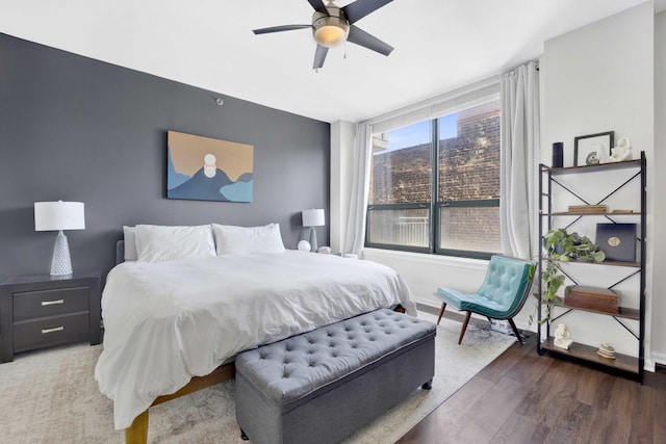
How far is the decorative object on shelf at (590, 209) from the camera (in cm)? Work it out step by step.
Edge pixels: (567, 209), (607, 209)
Actual span ≈ 30.8 cm
Apparent span = 607 - 567 = 40 px
Focal length ≈ 290 px
Distance = focal length × actual span / apparent span = 290 × 30.8 / 40 = 223.3 cm
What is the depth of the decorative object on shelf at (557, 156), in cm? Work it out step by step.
Edge pixels: (557, 141), (557, 168)
Actual span ≈ 22.0 cm
Apparent span = 168 - 141 = 27 px
Distance = focal length × actual span / apparent span = 290 × 22.0 / 27 = 236.3 cm
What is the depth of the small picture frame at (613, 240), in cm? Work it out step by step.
Edge pixels: (595, 242), (637, 242)
Actual span ≈ 32.1 cm
Apparent span = 637 - 595 = 42 px
Distance = focal length × actual span / apparent span = 290 × 32.1 / 42 = 221.6 cm
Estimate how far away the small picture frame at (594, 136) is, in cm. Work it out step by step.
Edge pixels: (573, 151), (614, 145)
Actual span ≈ 34.0 cm
Apparent span = √((614 - 573)² + (151 - 145)²) = 41 px
Distance = focal length × actual span / apparent span = 290 × 34.0 / 41 = 240.5 cm
